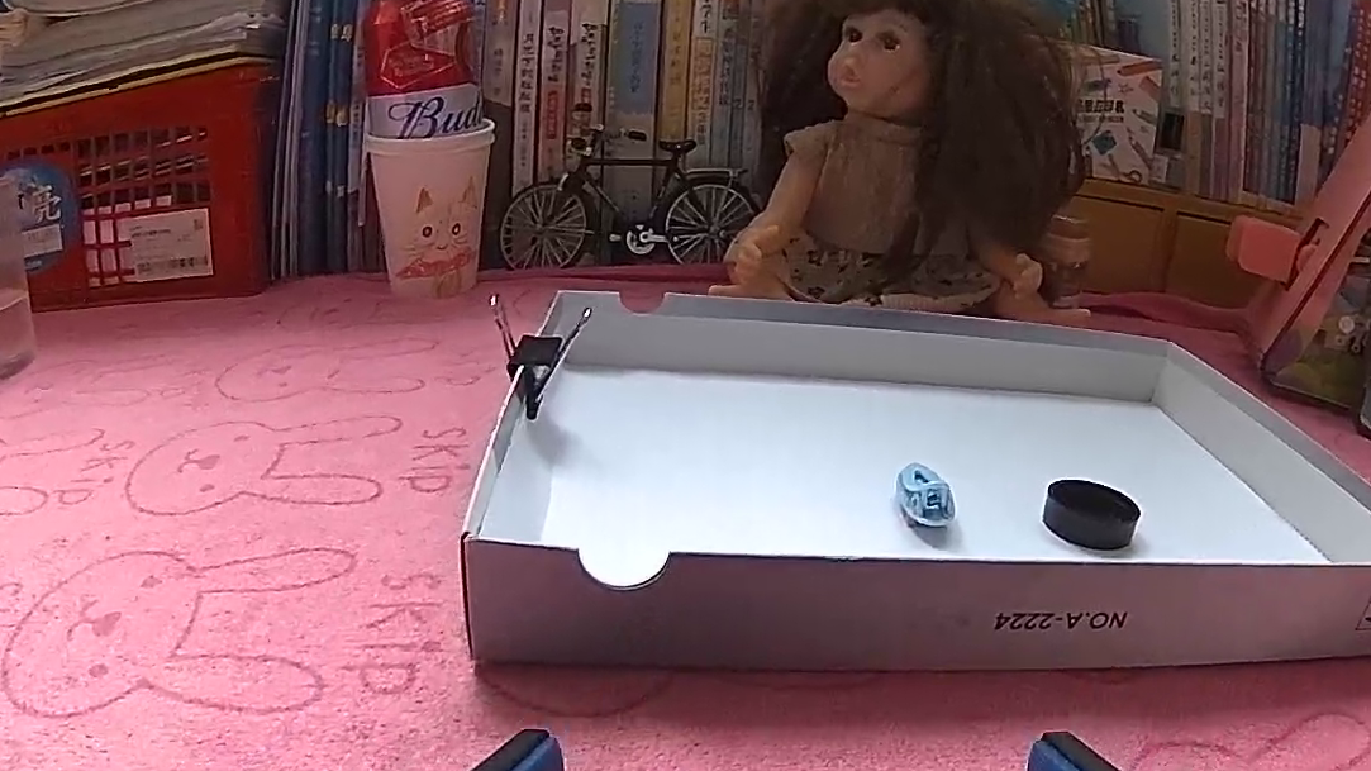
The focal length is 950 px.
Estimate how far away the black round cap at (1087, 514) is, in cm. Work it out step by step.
Real size: about 3.3 cm
Edge pixels: (1046, 500), (1135, 530)
Apparent size = sqrt((1135 - 1046)^2 + (530 - 500)^2) = 94 px
Depth = focal length * real size / apparent size = 950 * 3.3 / 94 = 33.4 cm
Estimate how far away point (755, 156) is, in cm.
60.1
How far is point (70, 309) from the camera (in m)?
0.47
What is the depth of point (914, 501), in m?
0.30
